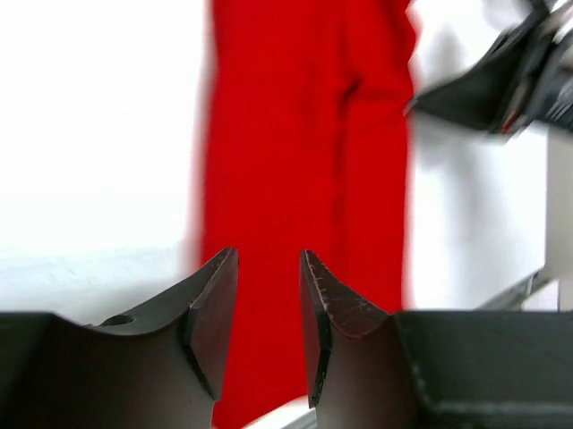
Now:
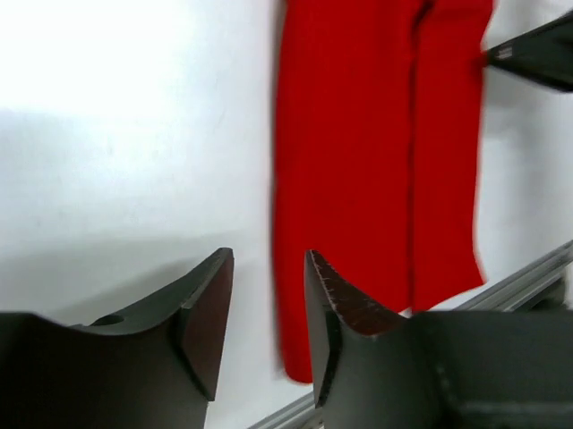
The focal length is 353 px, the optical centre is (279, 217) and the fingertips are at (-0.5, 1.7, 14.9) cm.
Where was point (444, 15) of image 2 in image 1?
[371, 92]
